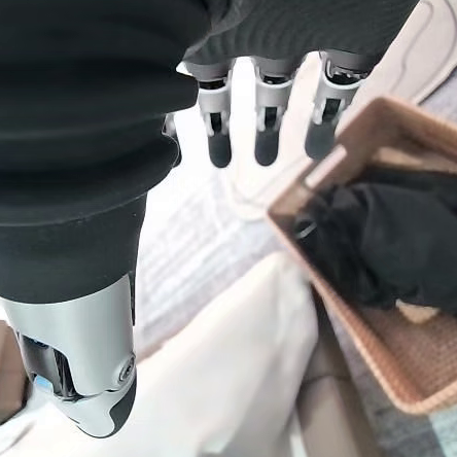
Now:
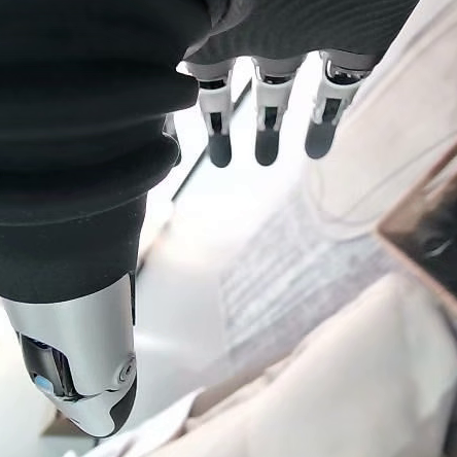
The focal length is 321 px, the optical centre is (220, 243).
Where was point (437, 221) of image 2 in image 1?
[314, 207]
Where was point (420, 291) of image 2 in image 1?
[295, 268]
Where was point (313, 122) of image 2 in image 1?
on the gripper
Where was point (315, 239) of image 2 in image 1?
[228, 218]
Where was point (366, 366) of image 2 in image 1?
[240, 335]
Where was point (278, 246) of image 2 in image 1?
[195, 224]
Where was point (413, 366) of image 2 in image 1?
[278, 334]
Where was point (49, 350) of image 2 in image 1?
on the gripper
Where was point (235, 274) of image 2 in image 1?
[153, 251]
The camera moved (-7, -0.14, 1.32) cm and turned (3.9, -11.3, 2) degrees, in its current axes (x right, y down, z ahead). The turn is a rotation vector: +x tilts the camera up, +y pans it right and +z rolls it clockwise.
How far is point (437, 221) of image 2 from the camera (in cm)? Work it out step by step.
Match in image 1: (314, 207)
Lens distortion: small
Without the rotation = (314, 207) rotated by (-3.9, 11.3, -2) degrees = (386, 222)
Parallax in x = 386 - 437 = -51 px
Pixels from centre = 386 - 220 = 166 px
Depth = (focal length * move right - pixels from centre * move ahead) / parallax = (321 * (-7) - 166 * 1.32) / (-51) = (-2247 - 219.12) / (-51) = -2466.12 / (-51) = 48.4 cm
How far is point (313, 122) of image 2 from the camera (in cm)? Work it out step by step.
Match in image 1: it moves with the camera, so can't triangulate
Estimated depth ≈ 16.3 cm
